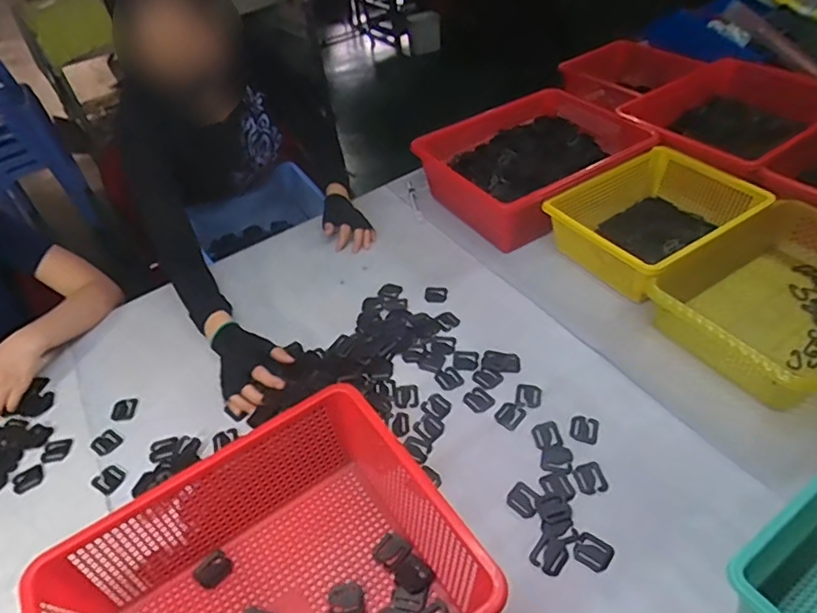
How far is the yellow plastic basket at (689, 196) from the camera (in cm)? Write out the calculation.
Edge pixels: (543, 209), (774, 196)
Real span ≈ 40.7 cm
Span in pixels = √((774 - 543)² + (209 - 196)²) = 231 px
Focal length ≈ 550 px
Distance = focal length × real span / span in pixels = 550 × 40.7 / 231 = 96.9 cm
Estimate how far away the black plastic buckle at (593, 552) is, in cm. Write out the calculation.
Edge pixels: (575, 541), (610, 562)
Real span ≈ 4.7 cm
Span in pixels = √((610 - 575)² + (562 - 541)²) = 41 px
Distance = focal length × real span / span in pixels = 550 × 4.7 / 41 = 63.0 cm
